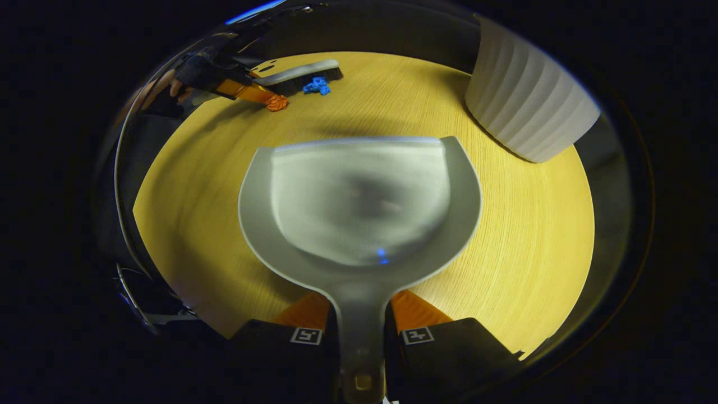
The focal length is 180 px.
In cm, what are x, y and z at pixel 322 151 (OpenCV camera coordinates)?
(-3.8, -6.3, 17.0)

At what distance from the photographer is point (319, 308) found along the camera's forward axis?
9.3cm

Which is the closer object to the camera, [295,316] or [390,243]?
[295,316]

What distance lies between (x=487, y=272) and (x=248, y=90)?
404 millimetres

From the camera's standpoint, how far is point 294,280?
0.109 metres

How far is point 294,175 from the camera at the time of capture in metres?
0.172

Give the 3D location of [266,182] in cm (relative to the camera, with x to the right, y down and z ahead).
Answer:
(-9.7, -2.9, 16.7)

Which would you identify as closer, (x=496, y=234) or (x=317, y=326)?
(x=317, y=326)

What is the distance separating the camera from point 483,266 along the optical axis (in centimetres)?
13.8

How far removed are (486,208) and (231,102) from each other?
52.4 centimetres

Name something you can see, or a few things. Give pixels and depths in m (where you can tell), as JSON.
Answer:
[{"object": "bin", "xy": [527, 107]}, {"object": "grey dustpan", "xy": [359, 196], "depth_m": 0.163}, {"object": "blue paper", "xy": [317, 86], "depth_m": 0.220}, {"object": "orange paper", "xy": [276, 102], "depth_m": 0.218}]

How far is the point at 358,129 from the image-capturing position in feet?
0.647

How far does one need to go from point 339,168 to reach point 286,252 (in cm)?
10.1

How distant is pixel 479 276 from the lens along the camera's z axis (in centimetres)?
13.5

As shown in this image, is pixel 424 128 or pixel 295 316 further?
pixel 424 128

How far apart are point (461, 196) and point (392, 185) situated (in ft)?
0.210

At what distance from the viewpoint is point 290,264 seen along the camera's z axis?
129 mm

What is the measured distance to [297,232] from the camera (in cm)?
15.8
